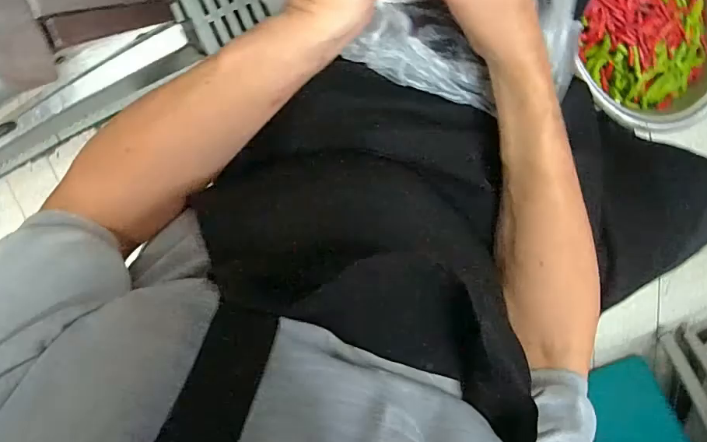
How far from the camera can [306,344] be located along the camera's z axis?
217mm

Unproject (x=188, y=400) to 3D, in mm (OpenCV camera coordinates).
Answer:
(-55, 65, 153)

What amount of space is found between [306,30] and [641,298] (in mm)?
1266

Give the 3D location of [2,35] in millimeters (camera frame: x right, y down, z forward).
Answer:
(-168, -89, 173)

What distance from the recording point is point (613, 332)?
120.0 cm

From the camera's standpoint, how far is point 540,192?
0.33m

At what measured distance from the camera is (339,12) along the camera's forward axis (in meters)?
0.28

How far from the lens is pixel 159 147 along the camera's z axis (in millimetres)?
289

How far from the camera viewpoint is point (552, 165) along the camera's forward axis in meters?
0.32

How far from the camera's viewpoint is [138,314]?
0.662 feet

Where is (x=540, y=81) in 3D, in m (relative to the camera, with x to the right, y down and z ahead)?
(0.134, -0.093, 0.308)

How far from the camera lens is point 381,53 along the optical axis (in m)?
0.35

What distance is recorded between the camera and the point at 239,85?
0.29 metres
